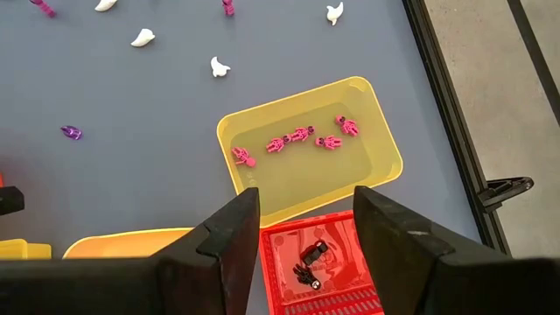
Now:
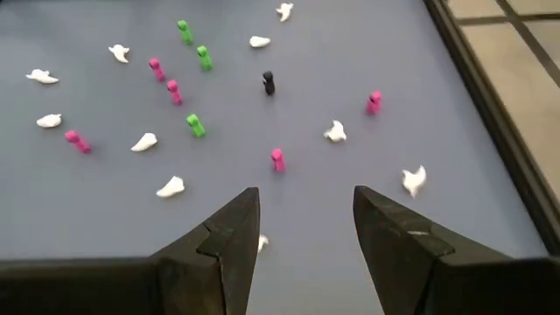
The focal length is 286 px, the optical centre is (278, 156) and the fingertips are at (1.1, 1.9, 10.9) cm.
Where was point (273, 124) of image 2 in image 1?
out of view
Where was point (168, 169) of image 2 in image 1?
[135, 23]
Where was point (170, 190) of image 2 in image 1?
[142, 39]
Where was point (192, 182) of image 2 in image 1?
[160, 31]
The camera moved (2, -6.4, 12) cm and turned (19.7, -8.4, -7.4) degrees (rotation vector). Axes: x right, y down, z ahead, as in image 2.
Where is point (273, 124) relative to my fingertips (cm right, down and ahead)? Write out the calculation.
Same point in image 1: out of view, so can't triangulate
Depth ≈ 35.8 cm
Right of the camera = (x − centre x) × depth / focal length = (273 − 278) × 35.8 / 286 = -0.6 cm
Down from the camera = (y − centre y) × depth / focal length = (124 − 156) × 35.8 / 286 = -4.0 cm
Offset = (right, down, depth) − fingertips = (-0.6, -4.0, 35.8) − (1.1, 1.9, 10.9) = (-1.7, -5.9, 24.9) cm
Would closing now pinch that exact spot? no
